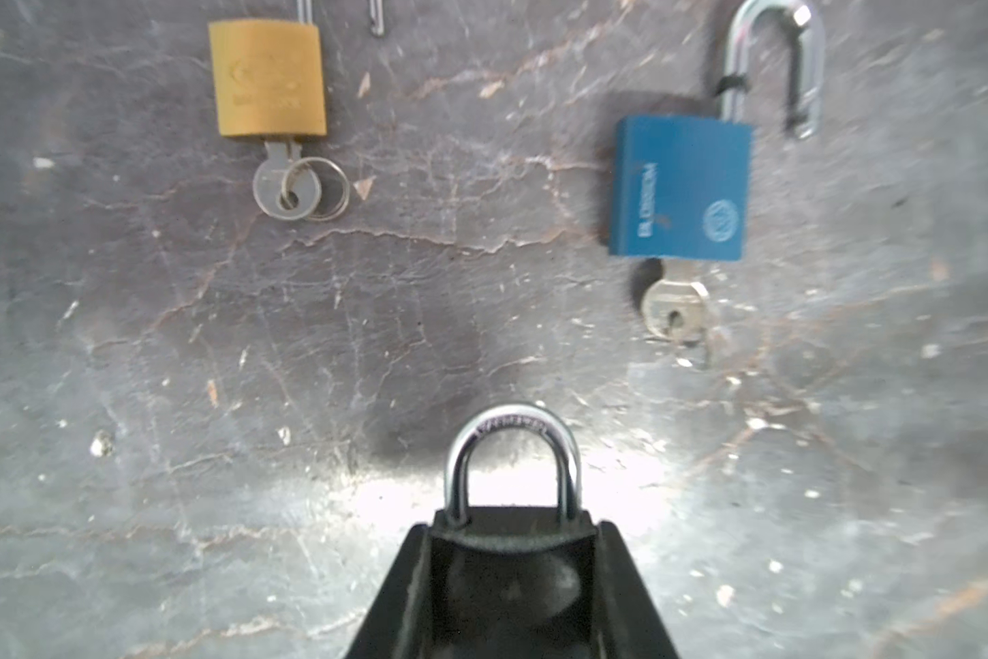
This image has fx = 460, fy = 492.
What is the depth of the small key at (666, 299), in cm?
13.4
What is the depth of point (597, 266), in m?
0.134
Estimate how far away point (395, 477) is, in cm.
13.2
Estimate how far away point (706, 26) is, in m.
0.131
